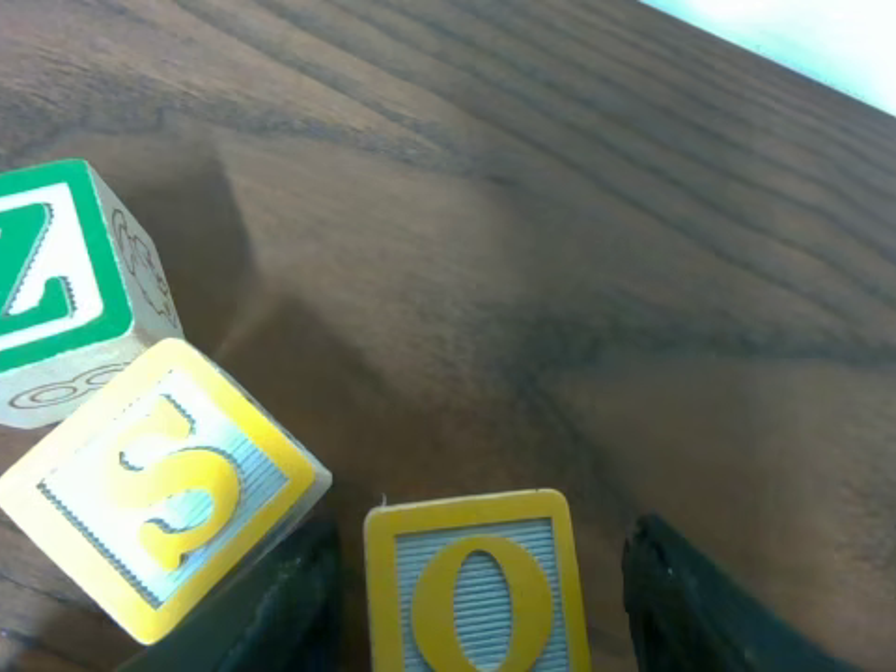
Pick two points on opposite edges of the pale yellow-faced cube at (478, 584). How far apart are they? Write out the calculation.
Real size ≈ 2.9 cm
Opposite edges: (368, 592), (578, 578)
Apparent size = √((578 − 368)² + (592 − 578)²) = 210 px
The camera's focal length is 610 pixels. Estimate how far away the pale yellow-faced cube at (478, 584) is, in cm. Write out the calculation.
Depth = focal length × real size ÷ apparent size = 610 × 2.9 ÷ 210 = 8.4 cm
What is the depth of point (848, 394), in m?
0.136
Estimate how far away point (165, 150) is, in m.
0.124
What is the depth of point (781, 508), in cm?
12.6
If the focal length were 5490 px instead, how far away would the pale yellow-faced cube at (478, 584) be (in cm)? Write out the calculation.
Depth = focal length × real size ÷ apparent size = 5490 × 2.9 ÷ 210 = 75.8 cm
